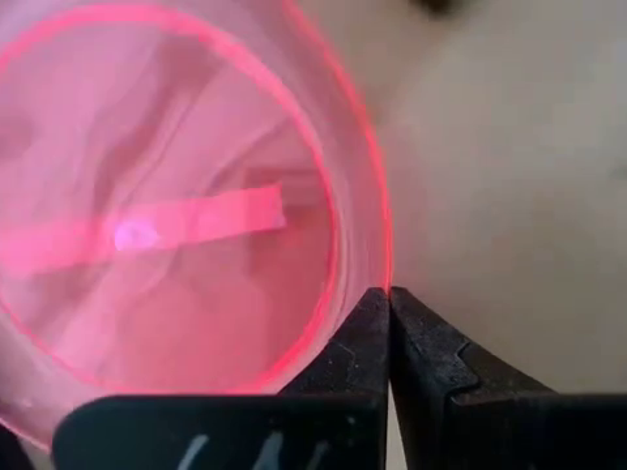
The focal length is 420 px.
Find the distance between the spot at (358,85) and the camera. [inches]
Its depth is about 5.2 in.
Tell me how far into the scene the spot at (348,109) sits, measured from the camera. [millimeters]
It's 134 mm away.
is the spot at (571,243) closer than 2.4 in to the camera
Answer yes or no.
no
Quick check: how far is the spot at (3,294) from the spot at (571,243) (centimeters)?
Around 22.0 cm.
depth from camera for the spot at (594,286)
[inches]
Around 4.1 in.
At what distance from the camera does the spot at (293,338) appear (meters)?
I'd say 0.142 m.
